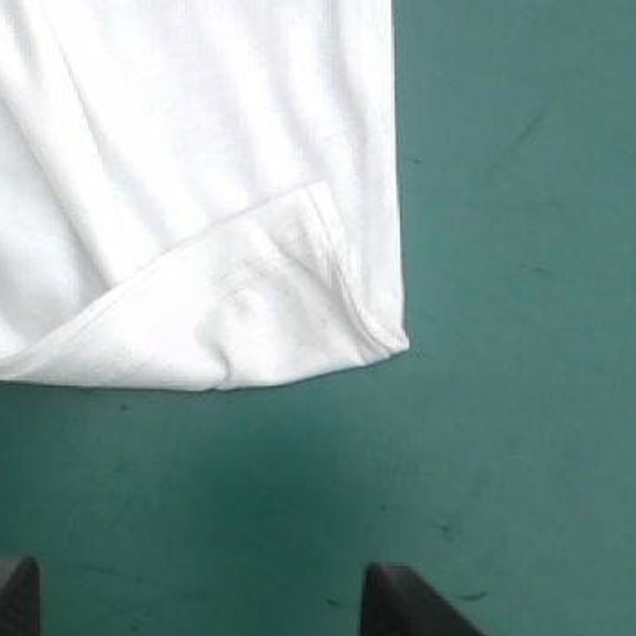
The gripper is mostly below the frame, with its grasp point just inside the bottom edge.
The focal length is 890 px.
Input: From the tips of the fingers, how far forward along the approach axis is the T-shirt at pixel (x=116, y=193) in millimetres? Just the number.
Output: 190
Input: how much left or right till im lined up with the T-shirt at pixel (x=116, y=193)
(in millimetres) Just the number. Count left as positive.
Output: 26
